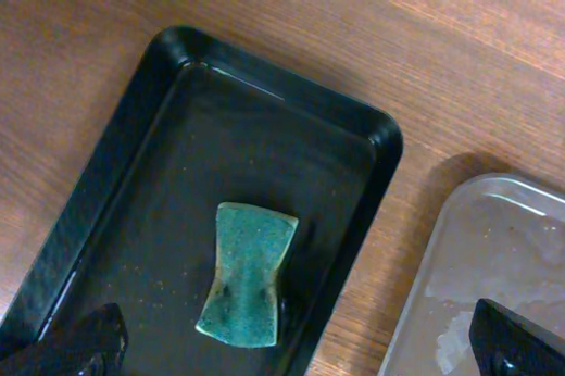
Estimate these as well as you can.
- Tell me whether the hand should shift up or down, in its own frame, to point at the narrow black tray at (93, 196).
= down
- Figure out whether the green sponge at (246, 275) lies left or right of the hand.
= left
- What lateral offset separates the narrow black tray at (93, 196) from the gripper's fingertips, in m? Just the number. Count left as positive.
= +0.148
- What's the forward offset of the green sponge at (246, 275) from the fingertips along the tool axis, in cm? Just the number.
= 11.9
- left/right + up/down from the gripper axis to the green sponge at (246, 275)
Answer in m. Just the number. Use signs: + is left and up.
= +0.036, -0.080
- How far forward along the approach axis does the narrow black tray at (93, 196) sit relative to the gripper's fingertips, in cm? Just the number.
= 15.4
